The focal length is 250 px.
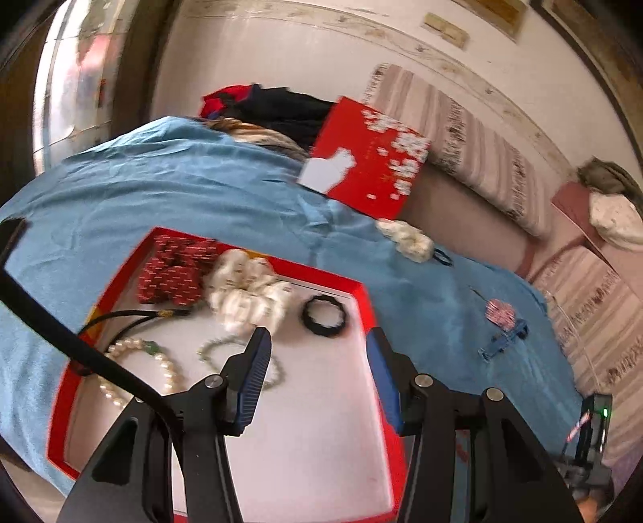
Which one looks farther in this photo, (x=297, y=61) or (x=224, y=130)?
(x=297, y=61)

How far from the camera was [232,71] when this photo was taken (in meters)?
0.65

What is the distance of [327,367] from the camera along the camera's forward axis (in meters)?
0.22

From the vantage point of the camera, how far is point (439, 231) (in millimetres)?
634

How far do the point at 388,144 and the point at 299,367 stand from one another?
0.48 metres

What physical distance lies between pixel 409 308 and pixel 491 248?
1.715 feet

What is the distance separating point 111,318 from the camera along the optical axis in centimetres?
15.6

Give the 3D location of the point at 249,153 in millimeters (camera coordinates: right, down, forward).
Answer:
(-160, -265, 507)

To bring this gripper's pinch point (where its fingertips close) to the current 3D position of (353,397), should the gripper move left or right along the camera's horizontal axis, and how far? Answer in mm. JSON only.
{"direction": "right", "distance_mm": 31}

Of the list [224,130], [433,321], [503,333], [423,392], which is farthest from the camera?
[224,130]

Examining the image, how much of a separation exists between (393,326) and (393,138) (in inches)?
16.05

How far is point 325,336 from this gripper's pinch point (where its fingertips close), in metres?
0.12

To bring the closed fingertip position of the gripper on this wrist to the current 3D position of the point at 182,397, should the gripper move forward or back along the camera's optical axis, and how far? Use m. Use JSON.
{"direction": "back", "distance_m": 0.066}

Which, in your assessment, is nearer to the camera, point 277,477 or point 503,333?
point 277,477

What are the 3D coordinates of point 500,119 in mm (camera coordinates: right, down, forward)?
(690, -572, 617)

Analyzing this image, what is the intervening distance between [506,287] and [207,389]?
79.1cm

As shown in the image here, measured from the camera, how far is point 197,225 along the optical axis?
296mm

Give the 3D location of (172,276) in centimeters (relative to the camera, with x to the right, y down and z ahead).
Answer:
(-12.7, 0.6, 18.6)

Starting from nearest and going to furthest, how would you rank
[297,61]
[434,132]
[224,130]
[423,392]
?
[423,392] → [434,132] → [224,130] → [297,61]

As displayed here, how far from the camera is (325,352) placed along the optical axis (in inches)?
9.15

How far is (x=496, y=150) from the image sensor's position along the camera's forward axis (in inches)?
21.64

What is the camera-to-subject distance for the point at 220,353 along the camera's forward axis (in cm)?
18.7

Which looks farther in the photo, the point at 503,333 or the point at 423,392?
the point at 503,333

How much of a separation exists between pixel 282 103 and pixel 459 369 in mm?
788

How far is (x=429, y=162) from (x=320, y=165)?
0.978 feet

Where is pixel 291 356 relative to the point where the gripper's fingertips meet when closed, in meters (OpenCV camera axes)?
(-0.025, 0.044, 0.083)

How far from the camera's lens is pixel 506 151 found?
562mm
